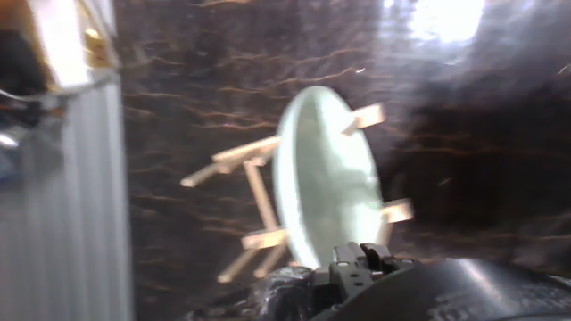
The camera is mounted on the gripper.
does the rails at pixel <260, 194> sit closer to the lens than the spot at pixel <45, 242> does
Yep.

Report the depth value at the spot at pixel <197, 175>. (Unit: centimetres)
43.8 centimetres.

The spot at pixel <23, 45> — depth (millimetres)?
541 millimetres.

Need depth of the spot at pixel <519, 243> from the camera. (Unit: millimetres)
437 millimetres.

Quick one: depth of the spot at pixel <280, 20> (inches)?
18.0 inches.

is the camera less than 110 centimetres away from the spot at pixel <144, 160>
Yep.

